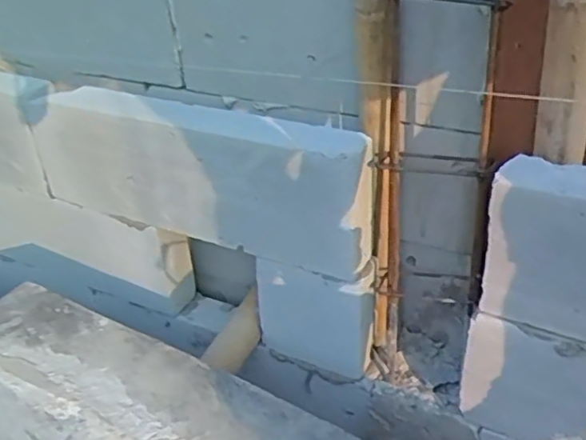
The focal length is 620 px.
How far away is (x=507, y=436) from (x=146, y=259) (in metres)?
0.660

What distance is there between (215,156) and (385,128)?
0.247 meters

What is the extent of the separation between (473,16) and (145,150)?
0.534 m

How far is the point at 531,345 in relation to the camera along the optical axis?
790 mm

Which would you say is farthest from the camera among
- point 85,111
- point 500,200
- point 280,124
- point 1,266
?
point 1,266

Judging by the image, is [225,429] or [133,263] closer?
[225,429]

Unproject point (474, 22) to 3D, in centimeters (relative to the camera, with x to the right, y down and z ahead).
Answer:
(21.3, -23.2, 73.3)

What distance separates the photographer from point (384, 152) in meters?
0.866

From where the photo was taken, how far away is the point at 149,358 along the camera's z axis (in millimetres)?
845

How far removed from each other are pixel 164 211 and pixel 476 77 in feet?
1.733

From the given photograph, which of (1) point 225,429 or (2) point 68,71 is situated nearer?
(1) point 225,429

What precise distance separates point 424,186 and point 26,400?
24.02 inches

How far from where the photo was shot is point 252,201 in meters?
0.893

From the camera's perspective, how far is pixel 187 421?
0.755 meters

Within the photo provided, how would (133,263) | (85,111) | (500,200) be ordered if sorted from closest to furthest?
(500,200), (85,111), (133,263)

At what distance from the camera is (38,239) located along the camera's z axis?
1292 millimetres

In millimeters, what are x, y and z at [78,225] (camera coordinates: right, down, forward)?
(-403, 10, 1174)

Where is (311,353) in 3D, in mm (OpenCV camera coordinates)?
(30, 219, 1025)

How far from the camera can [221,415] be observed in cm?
75.7

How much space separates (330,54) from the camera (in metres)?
0.877

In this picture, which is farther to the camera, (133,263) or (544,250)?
(133,263)

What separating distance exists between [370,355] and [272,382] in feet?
0.665

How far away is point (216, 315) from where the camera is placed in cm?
118.2
